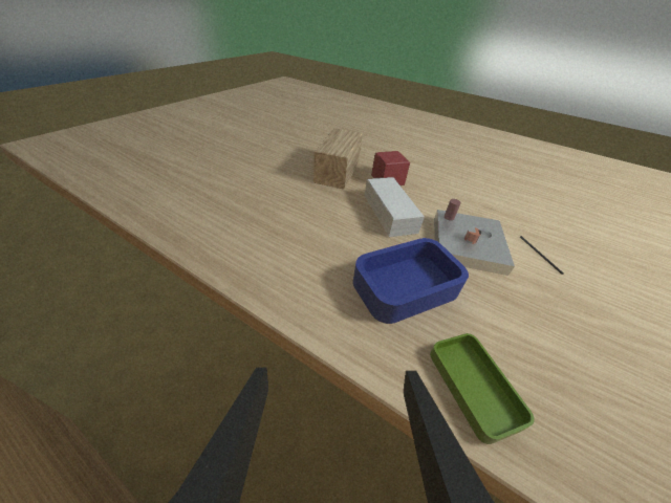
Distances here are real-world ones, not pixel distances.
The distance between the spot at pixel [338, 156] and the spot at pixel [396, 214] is 14 cm.
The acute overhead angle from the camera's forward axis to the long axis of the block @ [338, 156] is 13°.
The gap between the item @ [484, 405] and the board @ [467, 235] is 11 cm.
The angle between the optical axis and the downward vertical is 47°.
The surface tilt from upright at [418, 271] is 90°.
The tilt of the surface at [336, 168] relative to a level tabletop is 90°.
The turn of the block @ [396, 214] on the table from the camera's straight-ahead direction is 18°.
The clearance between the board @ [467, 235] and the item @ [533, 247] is 3 cm.
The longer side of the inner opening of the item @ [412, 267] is 10 cm.
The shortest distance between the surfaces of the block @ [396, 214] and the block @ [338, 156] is 4 cm.
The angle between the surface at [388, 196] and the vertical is 90°.
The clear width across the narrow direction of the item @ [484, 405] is 4 cm.
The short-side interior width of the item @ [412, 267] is 6 cm.
